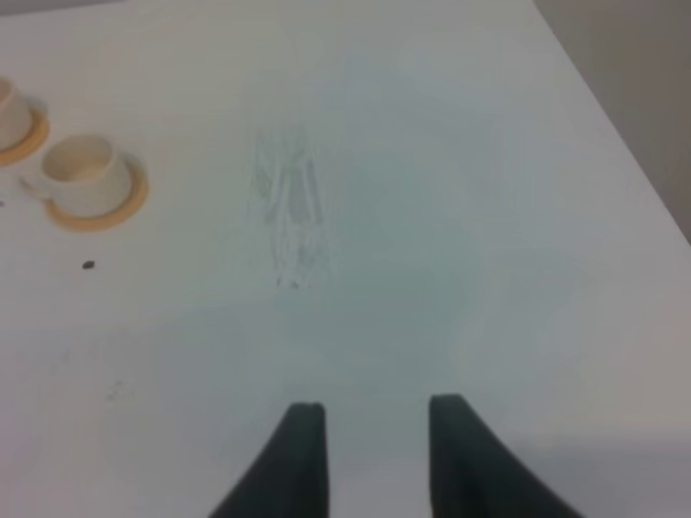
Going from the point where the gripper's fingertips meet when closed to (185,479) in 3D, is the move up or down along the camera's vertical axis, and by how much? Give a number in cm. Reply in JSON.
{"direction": "down", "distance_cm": 8.7}

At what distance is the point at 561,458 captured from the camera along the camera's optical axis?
1.174 feet

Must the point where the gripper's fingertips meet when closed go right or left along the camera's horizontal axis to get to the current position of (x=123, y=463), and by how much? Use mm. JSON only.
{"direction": "left", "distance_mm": 40}

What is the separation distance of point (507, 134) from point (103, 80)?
14.05 inches

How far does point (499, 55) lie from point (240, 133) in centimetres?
24.6

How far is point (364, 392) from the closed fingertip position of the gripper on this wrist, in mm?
270

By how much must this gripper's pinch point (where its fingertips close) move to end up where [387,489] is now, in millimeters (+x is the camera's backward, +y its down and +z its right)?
(-229, 90, 19)

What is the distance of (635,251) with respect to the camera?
44.7 cm

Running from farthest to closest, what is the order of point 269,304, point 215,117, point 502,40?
point 502,40, point 215,117, point 269,304

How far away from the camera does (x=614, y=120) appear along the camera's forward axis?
0.614 m

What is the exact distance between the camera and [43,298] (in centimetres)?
43.6

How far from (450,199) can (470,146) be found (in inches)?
2.42

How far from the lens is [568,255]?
0.446 m

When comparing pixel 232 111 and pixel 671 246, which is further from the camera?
pixel 232 111

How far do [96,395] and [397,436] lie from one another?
17.9 cm

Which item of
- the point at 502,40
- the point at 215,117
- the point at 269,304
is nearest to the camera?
the point at 269,304

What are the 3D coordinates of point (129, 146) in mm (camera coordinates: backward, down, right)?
(-529, -95, -173)

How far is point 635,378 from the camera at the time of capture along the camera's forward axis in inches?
15.25

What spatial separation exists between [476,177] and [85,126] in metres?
0.324

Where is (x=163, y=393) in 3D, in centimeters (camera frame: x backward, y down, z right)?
(-38.9, 7.7, -10.7)

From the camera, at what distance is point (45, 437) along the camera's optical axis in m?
0.373

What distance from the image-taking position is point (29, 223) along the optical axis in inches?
18.84

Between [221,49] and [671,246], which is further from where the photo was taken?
[221,49]

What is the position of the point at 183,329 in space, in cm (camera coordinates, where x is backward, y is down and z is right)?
(-41.7, 4.3, -10.2)

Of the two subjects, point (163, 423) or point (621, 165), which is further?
point (621, 165)

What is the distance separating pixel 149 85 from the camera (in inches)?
22.81

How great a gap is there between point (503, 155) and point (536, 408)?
0.215 metres
